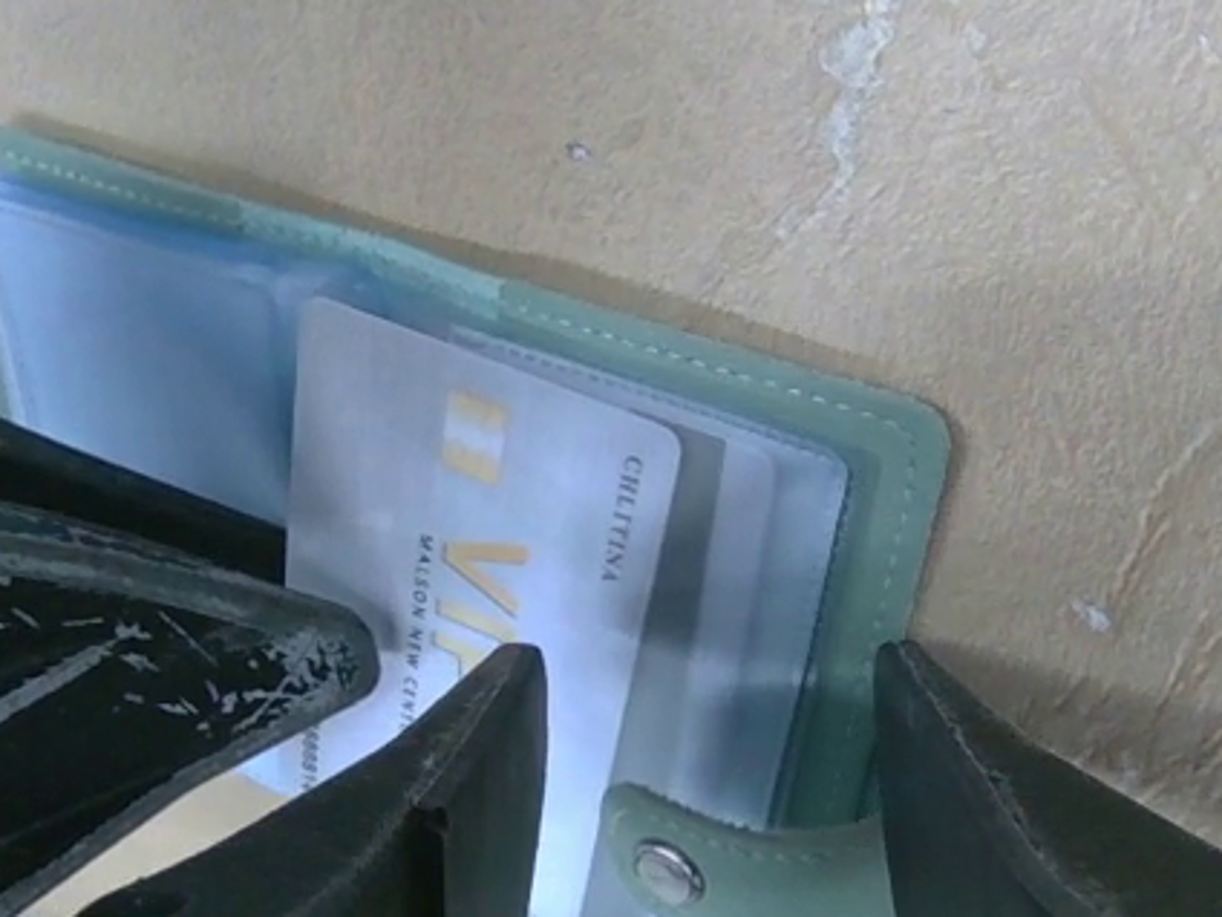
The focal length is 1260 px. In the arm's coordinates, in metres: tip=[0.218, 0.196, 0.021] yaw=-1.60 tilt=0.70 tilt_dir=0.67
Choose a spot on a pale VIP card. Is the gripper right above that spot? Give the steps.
Pale VIP card: pixel (479, 488)
Going straight down, the gripper lands at: (732, 646)
Error right in the picture: about -0.034 m
Error up in the picture: about 0.016 m
Picture right, in the arm's axes = (cos(yaw), sin(yaw)) = (cos(-1.60), sin(-1.60)) = (-0.029, -1.000)
Picture up, in the arm's axes = (-sin(yaw), cos(yaw)) = (1.000, -0.029)
Move = error right * picture right + error up * picture up = -0.034 * (-0.029, -1.000) + 0.016 * (1.000, -0.029) = (0.017, 0.034) m
New position = tip + move = (0.218, 0.196) + (0.017, 0.034) = (0.235, 0.230) m
Distance to move = sqrt(0.017^2 + 0.034^2) = 0.038 m
Lined up (within 0.02 m)? 0.038 >= 0.02, so no
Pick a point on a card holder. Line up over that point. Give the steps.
Card holder: pixel (142, 281)
Going straight down, the gripper lands at: (732, 646)
Error right in the picture: about -0.093 m
Error up in the picture: about 0.038 m
Picture right, in the arm's axes = (cos(yaw), sin(yaw)) = (cos(-1.60), sin(-1.60)) = (-0.029, -1.000)
Picture up, in the arm's axes = (-sin(yaw), cos(yaw)) = (1.000, -0.029)
Move = error right * picture right + error up * picture up = -0.093 * (-0.029, -1.000) + 0.038 * (1.000, -0.029) = (0.041, 0.092) m
New position = tip + move = (0.218, 0.196) + (0.041, 0.092) = (0.259, 0.288) m
Distance to move = sqrt(0.041^2 + 0.092^2) = 0.101 m
Lined up already (within 0.02 m)? 0.101 >= 0.02, so no
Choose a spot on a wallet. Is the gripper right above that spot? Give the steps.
Wallet: pixel (557, 477)
Going straight down, the gripper lands at: (732, 646)
Error right in the picture: about -0.023 m
Error up in the picture: about 0.019 m
Picture right, in the arm's axes = (cos(yaw), sin(yaw)) = (cos(-1.60), sin(-1.60)) = (-0.029, -1.000)
Picture up, in the arm's axes = (-sin(yaw), cos(yaw)) = (1.000, -0.029)
Move = error right * picture right + error up * picture up = -0.023 * (-0.029, -1.000) + 0.019 * (1.000, -0.029) = (0.020, 0.022) m
New position = tip + move = (0.218, 0.196) + (0.020, 0.022) = (0.238, 0.218) m
Distance to move = sqrt(0.020^2 + 0.022^2) = 0.030 m
Lined up (within 0.02 m)? 0.030 >= 0.02, so no
